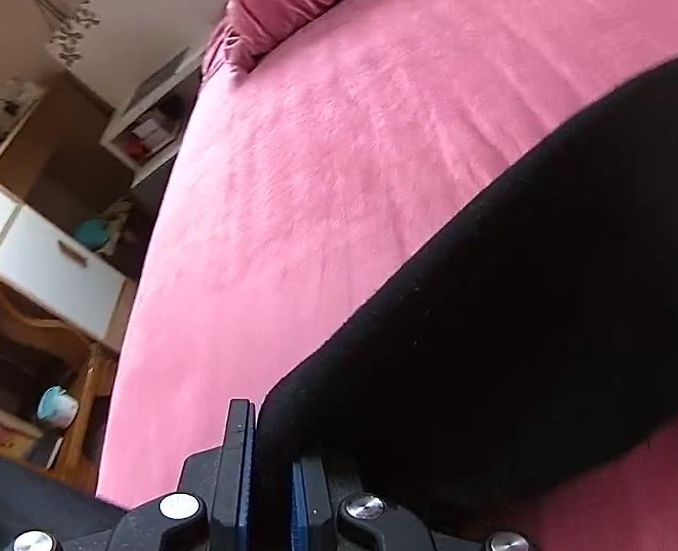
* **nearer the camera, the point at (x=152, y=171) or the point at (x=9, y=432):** the point at (x=9, y=432)
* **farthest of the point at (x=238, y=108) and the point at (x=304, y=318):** the point at (x=238, y=108)
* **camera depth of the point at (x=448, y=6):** 53.4 centimetres
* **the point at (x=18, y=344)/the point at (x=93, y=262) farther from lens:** the point at (x=93, y=262)
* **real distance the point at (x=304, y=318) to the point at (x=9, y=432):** 122.8 centimetres
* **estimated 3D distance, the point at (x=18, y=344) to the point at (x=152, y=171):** 71.6 centimetres
